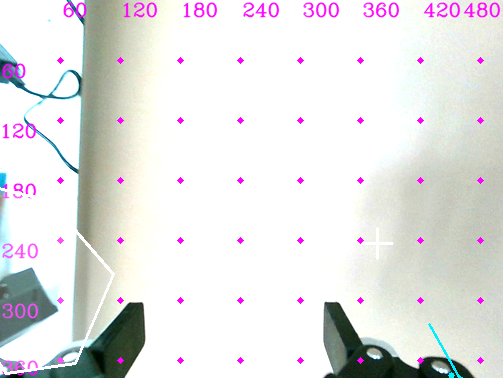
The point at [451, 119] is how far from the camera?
Close to 30.5 cm.
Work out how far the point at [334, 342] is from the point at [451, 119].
It comes to 27.9 cm.
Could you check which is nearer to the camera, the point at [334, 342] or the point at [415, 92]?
The point at [334, 342] is the nearer one.
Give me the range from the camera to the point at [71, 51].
The depth is 45.4 cm.
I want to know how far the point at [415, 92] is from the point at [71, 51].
It's about 47.7 cm.
